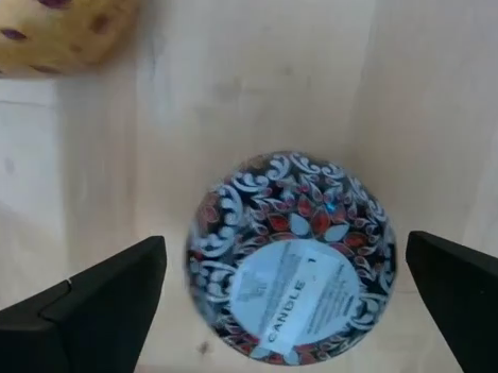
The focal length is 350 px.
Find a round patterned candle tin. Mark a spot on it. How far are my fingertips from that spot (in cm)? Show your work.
Where the fingertips would meet: pixel (284, 244), depth ≈ 11.0 cm
Round patterned candle tin: pixel (290, 247), depth ≈ 8.0 cm
Forward = object depth - fingertip depth = 8.0 - 11.0 = -3.0 cm
Right of the fingertips ≈ -0.1 cm
Down from the fingertips ≈ -0.4 cm
Total distance = √(forward² + right² + down²) = √((-3.0)² + (-0.1)² + (-0.4)²) = 3.0 cm
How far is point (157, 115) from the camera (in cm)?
10.8
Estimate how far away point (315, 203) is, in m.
0.080
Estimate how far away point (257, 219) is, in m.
0.081
